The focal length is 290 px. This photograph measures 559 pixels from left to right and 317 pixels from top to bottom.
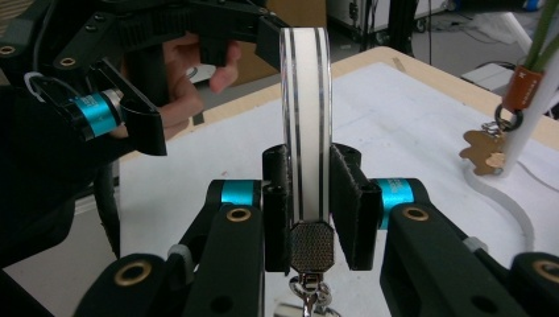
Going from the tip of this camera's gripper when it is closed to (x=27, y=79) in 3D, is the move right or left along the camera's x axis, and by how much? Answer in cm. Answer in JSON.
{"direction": "left", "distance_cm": 10.7}

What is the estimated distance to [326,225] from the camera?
0.292 feet

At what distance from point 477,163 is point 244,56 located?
5.562ft

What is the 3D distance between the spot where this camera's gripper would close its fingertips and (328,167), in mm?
25

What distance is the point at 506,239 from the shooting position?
267mm

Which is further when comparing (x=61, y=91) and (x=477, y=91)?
(x=477, y=91)

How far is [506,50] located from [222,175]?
6.827 ft

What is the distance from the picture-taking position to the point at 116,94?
0.367ft

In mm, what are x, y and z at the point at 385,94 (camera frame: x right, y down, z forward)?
(176, -105, 474)

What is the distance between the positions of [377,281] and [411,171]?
0.149 metres

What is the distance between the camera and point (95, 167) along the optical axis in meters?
0.251

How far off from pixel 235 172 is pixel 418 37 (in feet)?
6.996

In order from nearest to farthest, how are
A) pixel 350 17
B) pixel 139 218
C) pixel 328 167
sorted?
pixel 328 167 < pixel 139 218 < pixel 350 17

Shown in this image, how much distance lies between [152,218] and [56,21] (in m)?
0.270

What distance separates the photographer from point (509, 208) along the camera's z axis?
286 millimetres

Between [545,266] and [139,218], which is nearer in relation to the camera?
[545,266]

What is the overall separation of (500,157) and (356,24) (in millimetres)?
1974

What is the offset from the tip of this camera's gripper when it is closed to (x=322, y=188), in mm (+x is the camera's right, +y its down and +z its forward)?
(4, 3, -24)

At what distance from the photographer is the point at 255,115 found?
19.38 inches

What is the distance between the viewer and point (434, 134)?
0.386 meters

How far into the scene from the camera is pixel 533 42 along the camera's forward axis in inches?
8.65

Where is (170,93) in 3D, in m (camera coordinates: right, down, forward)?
(-0.081, -0.048, 0.212)

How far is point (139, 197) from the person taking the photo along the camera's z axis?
1.281 ft

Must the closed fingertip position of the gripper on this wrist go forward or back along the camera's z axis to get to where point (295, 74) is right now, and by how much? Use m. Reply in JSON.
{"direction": "back", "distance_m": 0.019}

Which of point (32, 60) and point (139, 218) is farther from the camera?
point (139, 218)

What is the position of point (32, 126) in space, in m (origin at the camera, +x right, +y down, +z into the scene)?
(-0.190, -0.025, 0.219)

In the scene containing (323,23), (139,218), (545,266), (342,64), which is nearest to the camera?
(545,266)
